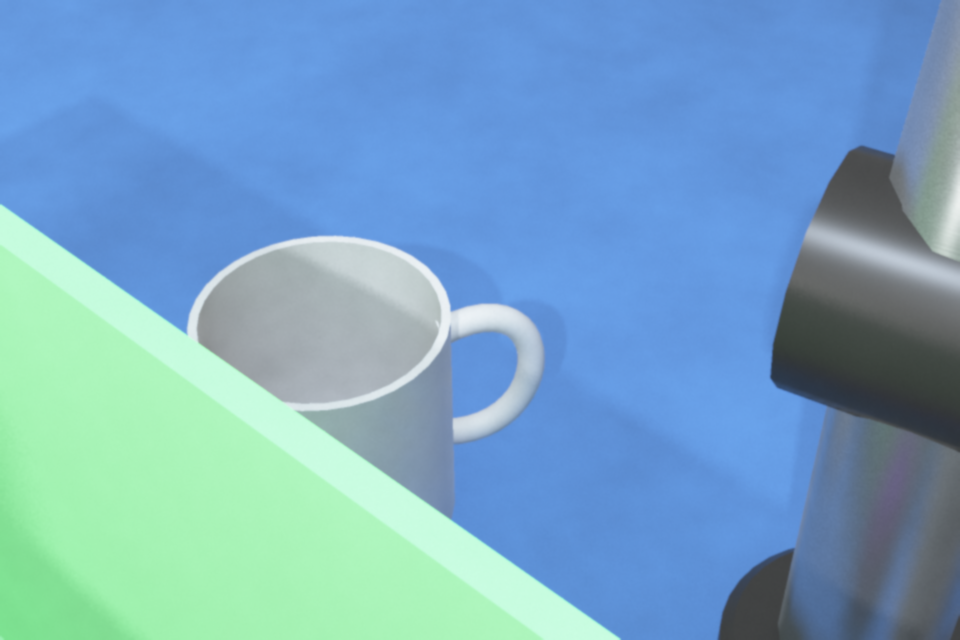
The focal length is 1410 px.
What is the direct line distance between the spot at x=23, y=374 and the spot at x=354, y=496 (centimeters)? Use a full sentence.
The real-world distance between the spot at x=23, y=374 and the spot at x=354, y=496 is approximately 12.0 cm.
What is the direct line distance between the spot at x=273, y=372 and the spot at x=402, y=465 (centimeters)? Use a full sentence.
The real-world distance between the spot at x=273, y=372 and the spot at x=402, y=465 is approximately 8.7 cm.
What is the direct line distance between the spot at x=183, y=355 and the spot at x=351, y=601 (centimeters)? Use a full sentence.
The real-world distance between the spot at x=183, y=355 and the spot at x=351, y=601 is approximately 5.6 cm.
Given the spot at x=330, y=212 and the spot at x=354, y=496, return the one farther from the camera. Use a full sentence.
Of the spot at x=330, y=212 and the spot at x=354, y=496, the one sitting further away is the spot at x=330, y=212.
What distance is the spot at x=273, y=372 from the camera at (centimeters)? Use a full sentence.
Measured from the camera, the spot at x=273, y=372 is 53.3 cm away.
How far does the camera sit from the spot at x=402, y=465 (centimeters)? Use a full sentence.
From the lens, the spot at x=402, y=465 is about 47.0 cm away.
